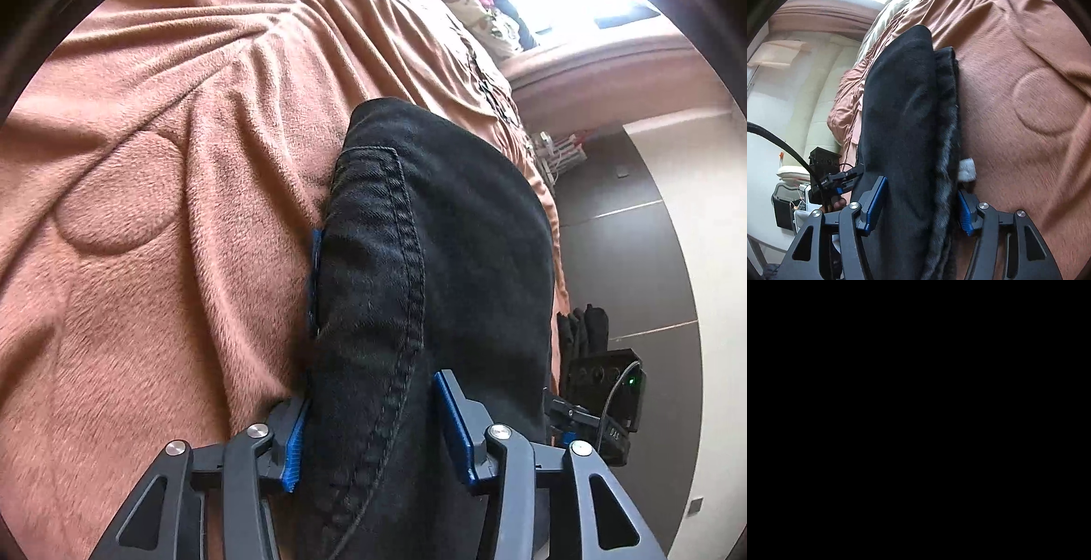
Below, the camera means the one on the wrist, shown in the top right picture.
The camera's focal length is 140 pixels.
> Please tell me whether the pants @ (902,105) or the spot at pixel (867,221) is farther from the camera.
pants @ (902,105)
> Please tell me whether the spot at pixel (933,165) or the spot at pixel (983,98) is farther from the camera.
spot at pixel (983,98)
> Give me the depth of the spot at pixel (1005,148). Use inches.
3.7
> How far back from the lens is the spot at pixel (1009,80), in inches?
4.0
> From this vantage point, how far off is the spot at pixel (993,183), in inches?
3.7
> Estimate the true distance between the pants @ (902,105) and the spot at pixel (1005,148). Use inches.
3.7
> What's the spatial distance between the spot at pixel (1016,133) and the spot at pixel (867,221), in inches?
4.7
